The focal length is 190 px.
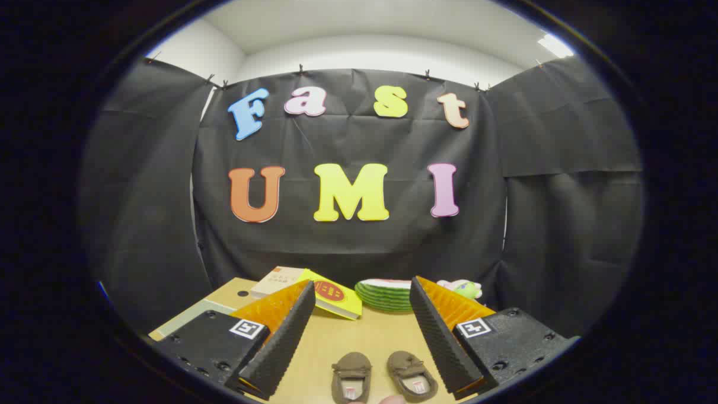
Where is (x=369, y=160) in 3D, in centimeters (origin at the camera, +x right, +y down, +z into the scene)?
(4.6, -22.1, 88.4)

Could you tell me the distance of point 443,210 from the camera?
867 mm

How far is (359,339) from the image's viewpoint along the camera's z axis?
423mm

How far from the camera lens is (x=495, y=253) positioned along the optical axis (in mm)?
856

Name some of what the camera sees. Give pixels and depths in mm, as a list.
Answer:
- counter [344, 334]: 450 mm

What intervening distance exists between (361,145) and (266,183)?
0.499 meters

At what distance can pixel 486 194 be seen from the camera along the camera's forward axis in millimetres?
870

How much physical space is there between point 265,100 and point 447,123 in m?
1.020

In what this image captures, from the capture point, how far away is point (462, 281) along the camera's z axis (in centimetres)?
58.6

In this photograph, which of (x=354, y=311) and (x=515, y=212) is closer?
(x=354, y=311)

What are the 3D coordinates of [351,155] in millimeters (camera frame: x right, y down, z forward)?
(-36, -247, 882)

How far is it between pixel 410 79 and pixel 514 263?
52.47 inches

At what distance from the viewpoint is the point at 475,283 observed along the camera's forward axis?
55.7 cm

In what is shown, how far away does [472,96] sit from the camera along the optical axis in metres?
0.894

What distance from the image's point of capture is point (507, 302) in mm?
719

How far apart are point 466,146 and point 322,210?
0.821 m

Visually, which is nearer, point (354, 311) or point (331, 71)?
point (354, 311)

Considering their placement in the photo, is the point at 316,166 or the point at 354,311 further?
the point at 316,166
